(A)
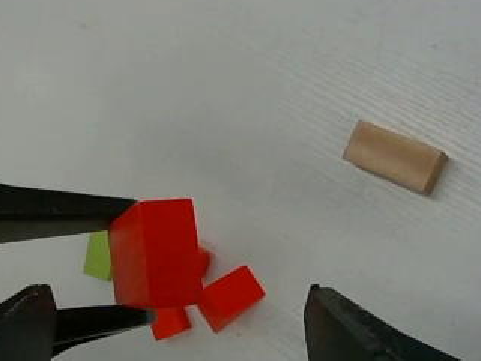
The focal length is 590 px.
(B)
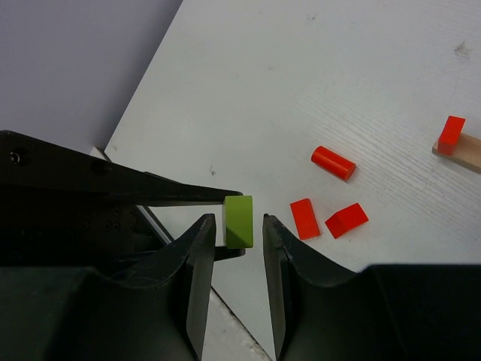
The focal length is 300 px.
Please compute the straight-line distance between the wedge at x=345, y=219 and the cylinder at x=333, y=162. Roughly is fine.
7 cm

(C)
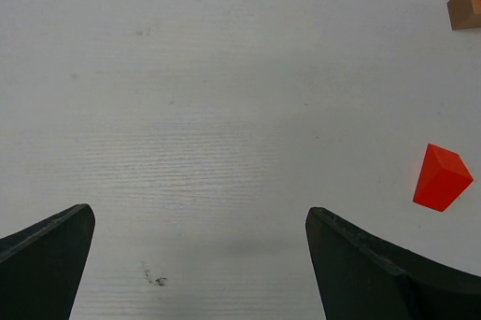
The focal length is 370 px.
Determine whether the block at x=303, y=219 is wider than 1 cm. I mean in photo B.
Yes

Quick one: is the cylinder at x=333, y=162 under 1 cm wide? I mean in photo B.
No

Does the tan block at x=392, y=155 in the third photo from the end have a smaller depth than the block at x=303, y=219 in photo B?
Yes

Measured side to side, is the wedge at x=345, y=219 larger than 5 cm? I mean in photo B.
No

